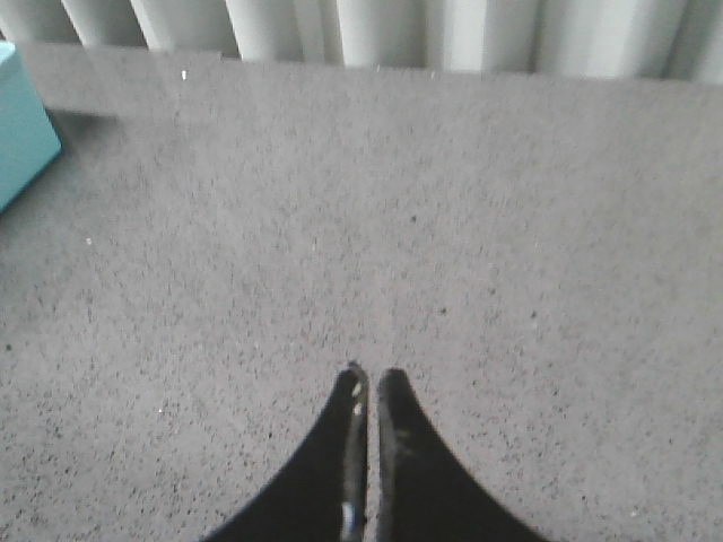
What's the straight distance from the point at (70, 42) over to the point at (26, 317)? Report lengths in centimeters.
47.2
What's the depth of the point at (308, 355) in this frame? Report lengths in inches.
14.5
